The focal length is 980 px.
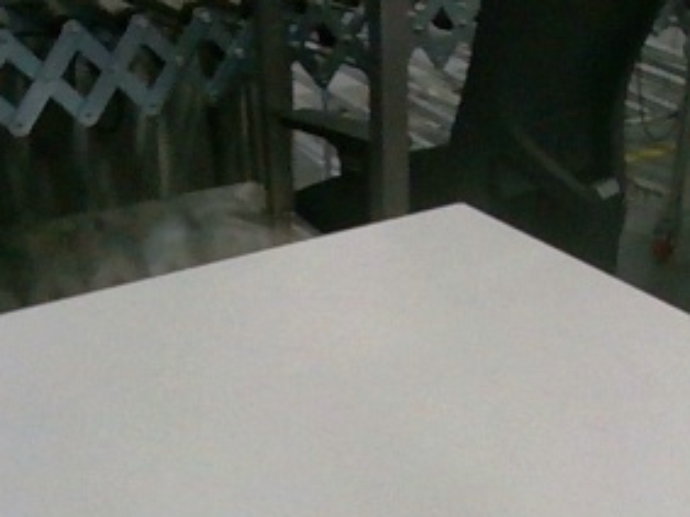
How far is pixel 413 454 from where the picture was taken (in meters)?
0.579

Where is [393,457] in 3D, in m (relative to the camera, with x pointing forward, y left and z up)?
(0.577, -0.029, -0.119)

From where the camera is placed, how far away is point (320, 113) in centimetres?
158.9

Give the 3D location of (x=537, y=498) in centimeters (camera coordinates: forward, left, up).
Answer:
(53.1, -10.7, -13.4)

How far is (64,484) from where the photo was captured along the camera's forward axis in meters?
0.560

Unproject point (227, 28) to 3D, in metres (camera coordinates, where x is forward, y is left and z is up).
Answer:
(1.838, 0.203, 0.400)

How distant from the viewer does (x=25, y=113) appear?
170.0 cm

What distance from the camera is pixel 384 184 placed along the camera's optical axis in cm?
131.6

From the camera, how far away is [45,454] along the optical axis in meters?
0.590

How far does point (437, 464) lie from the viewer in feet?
1.861

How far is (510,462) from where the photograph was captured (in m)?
0.566

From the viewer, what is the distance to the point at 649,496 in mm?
527
